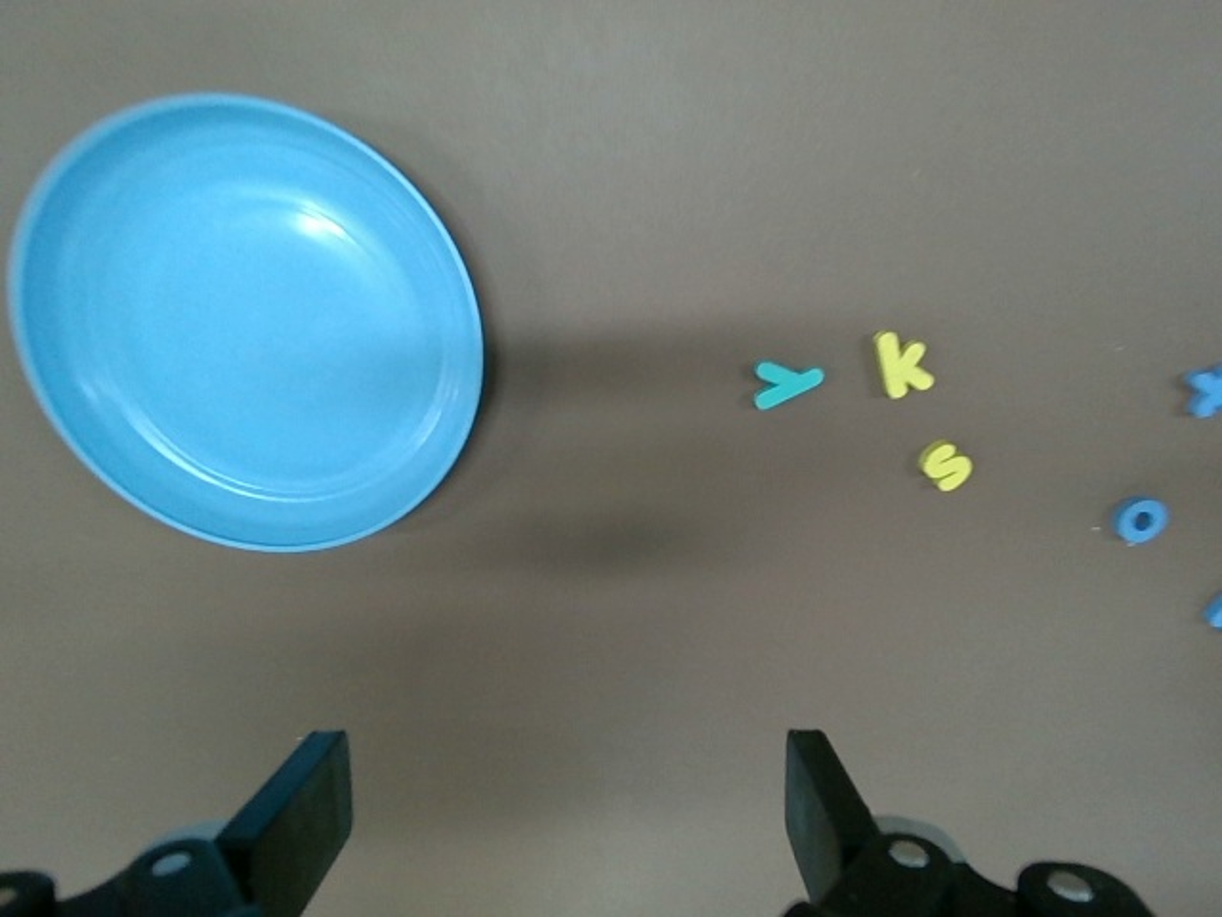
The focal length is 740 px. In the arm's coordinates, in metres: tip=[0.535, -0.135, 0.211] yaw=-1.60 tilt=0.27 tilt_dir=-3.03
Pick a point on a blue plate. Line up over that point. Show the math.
Blue plate: at (243, 300)
Where the gripper would land: (577, 440)
Gap right in the image ≈ -0.148 m
Gap up in the image ≈ 0.074 m
Image right, in the arm's axes = (cos(yaw), sin(yaw)) = (cos(-1.60), sin(-1.60)) = (-0.029, -1.000)
Image up, in the arm's axes = (-sin(yaw), cos(yaw)) = (1.000, -0.029)
Move = gap right × image right + gap up × image up = -0.148 × (-0.029, -1.000) + 0.074 × (1.000, -0.029) = (0.078, 0.146) m
Goal = tip + move = (0.535, -0.135) + (0.078, 0.146) = (0.613, 0.011) m
Length of the move = √(0.078² + 0.146²) = 0.166 m
Lined up to begin with (within 0.02 m)? 0.166 ≥ 0.02, so no
